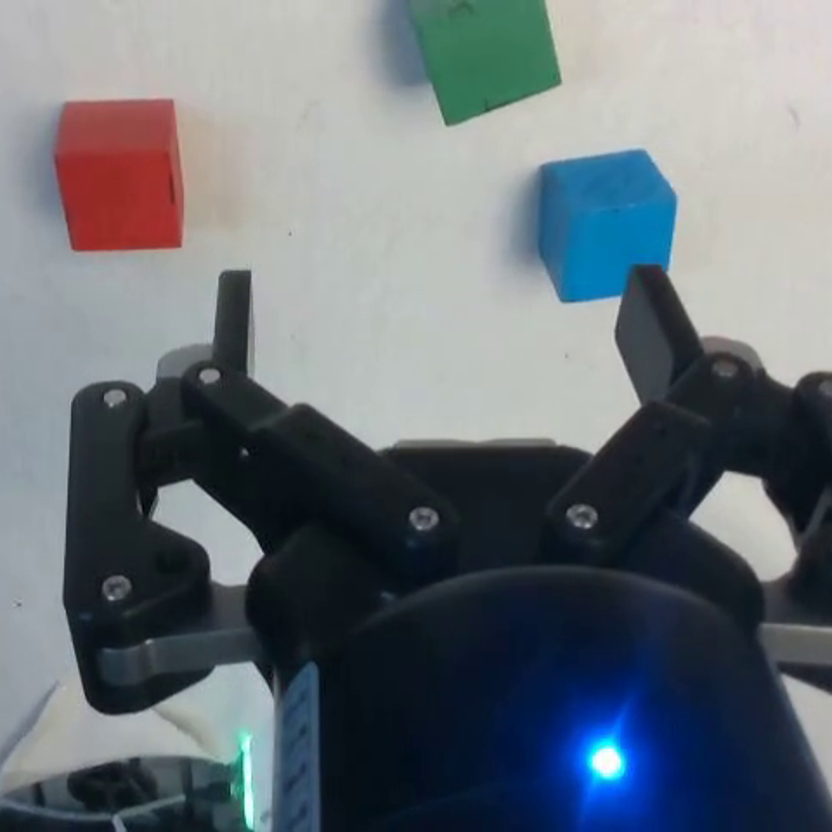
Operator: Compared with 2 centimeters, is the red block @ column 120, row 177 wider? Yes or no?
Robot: yes
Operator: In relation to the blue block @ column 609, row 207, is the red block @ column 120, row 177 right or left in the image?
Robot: left
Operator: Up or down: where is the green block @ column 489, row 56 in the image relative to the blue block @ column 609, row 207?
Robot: up
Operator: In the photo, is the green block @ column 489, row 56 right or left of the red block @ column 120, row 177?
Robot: right
